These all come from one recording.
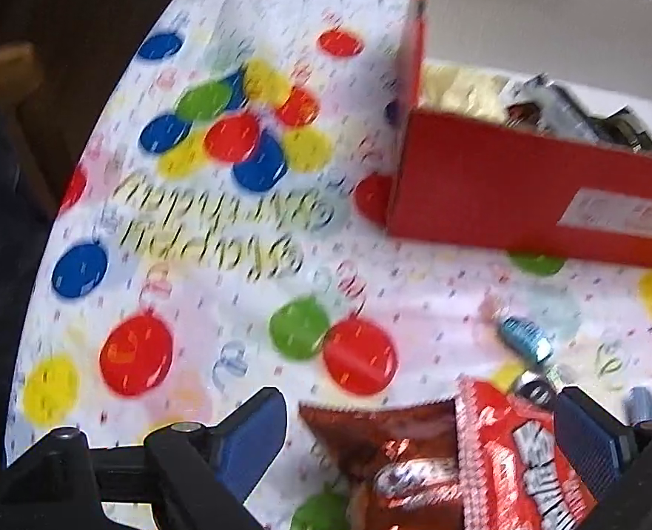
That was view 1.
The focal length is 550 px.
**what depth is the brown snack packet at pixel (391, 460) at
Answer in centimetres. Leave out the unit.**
20.7

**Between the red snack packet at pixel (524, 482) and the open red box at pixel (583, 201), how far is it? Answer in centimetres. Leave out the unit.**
16.7

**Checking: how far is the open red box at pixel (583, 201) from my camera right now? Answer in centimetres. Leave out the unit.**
29.1

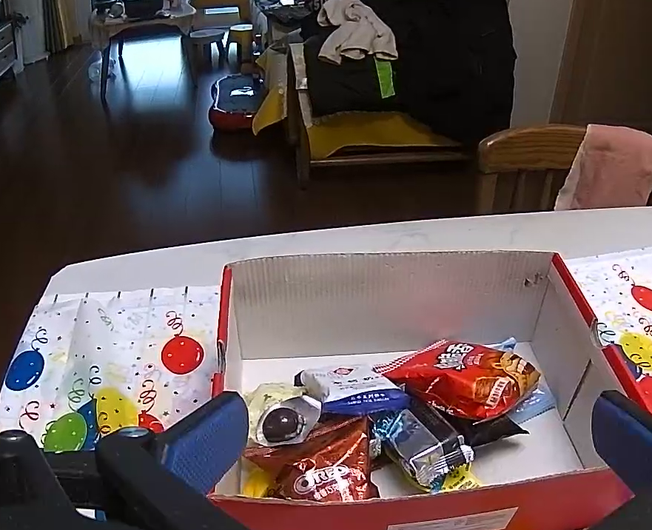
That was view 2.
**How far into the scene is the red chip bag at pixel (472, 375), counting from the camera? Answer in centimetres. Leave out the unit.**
39.1

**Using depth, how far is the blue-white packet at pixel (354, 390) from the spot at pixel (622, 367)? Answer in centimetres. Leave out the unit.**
19.1

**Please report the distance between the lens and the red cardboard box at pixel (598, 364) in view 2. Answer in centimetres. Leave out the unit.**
36.7

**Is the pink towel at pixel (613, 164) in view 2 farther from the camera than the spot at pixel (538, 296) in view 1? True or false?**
true

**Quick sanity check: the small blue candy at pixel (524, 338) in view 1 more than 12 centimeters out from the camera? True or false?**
true

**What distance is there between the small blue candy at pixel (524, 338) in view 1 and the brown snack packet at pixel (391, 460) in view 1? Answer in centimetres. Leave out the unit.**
13.0

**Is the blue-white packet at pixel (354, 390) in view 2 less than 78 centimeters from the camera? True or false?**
true

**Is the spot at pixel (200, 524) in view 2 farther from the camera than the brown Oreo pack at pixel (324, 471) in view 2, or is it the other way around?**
brown Oreo pack at pixel (324, 471) in view 2

